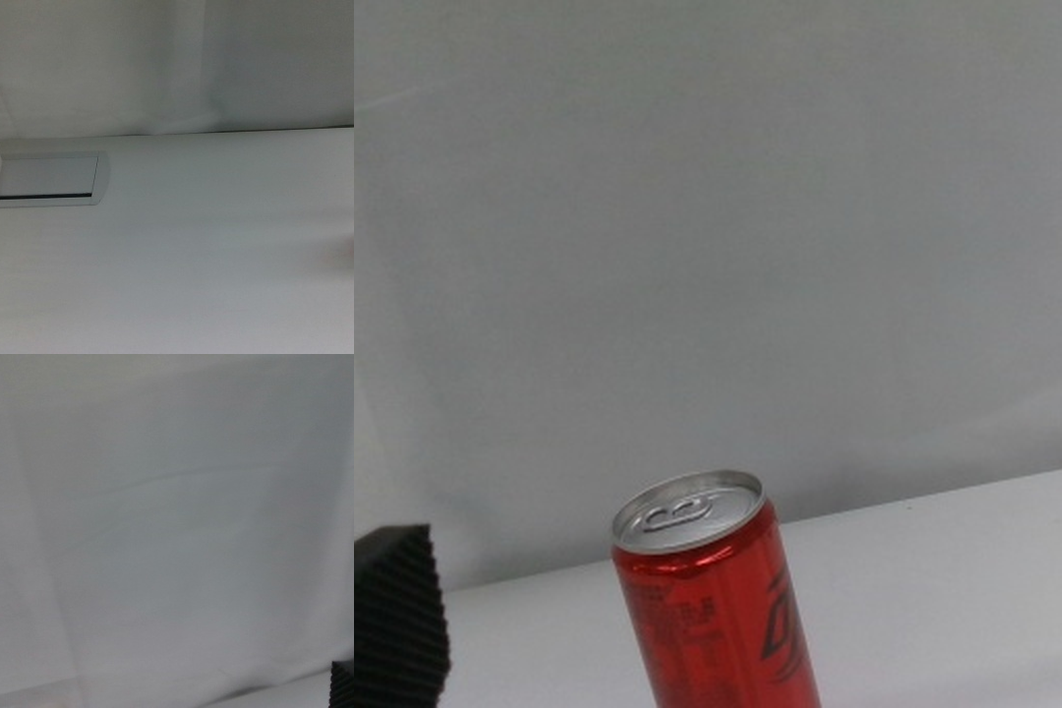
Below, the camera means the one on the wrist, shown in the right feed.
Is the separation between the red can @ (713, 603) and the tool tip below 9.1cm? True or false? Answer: False.
